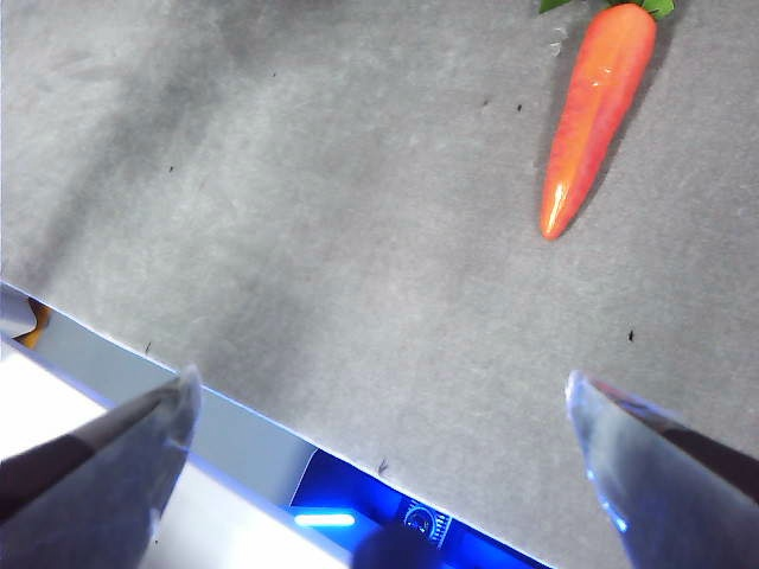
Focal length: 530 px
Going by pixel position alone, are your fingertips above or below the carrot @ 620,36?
Below.
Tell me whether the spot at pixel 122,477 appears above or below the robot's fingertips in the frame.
Below.
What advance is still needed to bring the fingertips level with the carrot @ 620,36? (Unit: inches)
8.5 inches.
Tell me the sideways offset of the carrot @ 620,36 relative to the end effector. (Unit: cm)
Right 13.1 centimeters.
